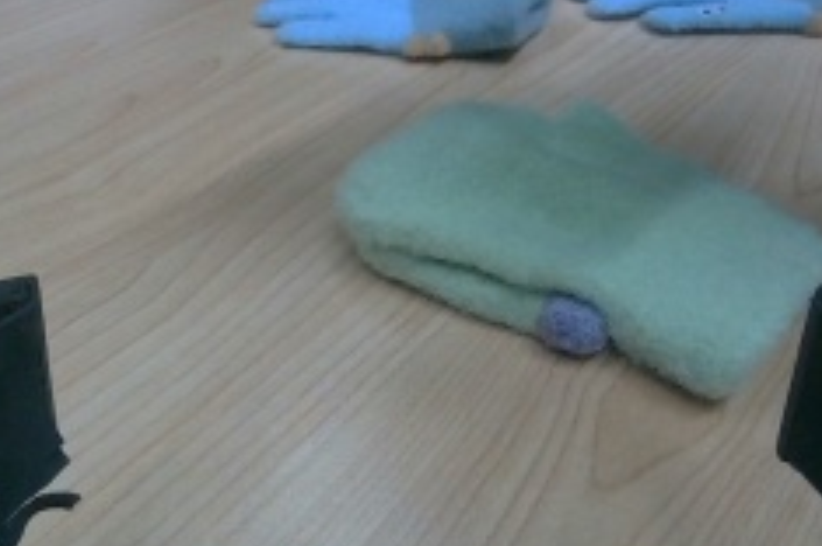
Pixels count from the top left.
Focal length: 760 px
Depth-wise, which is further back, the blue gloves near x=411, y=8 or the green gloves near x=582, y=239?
the blue gloves
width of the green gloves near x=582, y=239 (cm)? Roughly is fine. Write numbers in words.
eleven centimetres
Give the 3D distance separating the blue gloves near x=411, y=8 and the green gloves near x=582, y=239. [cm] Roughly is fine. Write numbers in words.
eighteen centimetres
